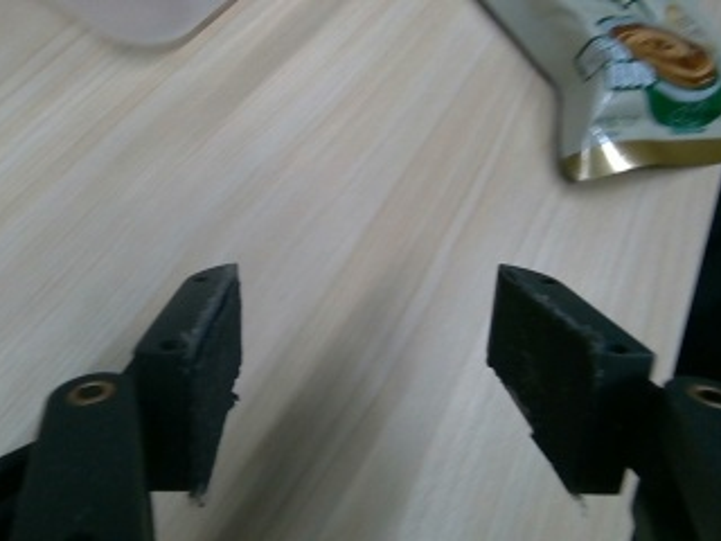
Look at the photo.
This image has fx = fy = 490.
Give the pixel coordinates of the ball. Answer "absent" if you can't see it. absent
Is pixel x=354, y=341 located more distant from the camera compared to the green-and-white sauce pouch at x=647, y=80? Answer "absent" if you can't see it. No.
